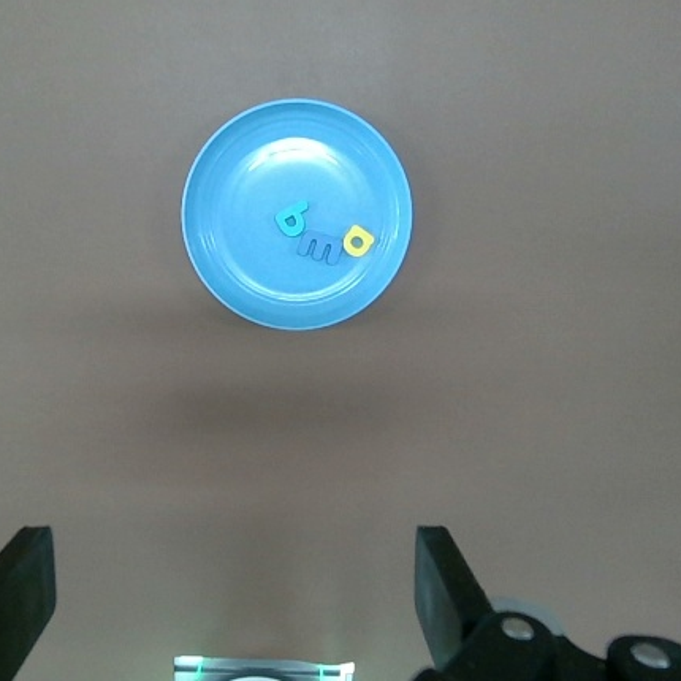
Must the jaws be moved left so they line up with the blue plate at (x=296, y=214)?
no
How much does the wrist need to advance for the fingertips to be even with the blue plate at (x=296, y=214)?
Looking down the gripper's axis, the fingertips are behind the blue plate at (x=296, y=214) by 15.2 inches.
